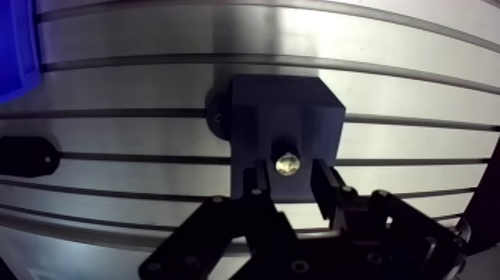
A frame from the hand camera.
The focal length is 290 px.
(1) Would you mind estimating how wide the bolt at (x=287, y=165) is? Use centimetres.
Solution: 1.6 cm
(2) Please report the distance between the lens and the bolt at (x=287, y=165).
(A) 18.2 cm (B) 32.1 cm (C) 10.3 cm (D) 5.9 cm
Solution: (A) 18.2 cm
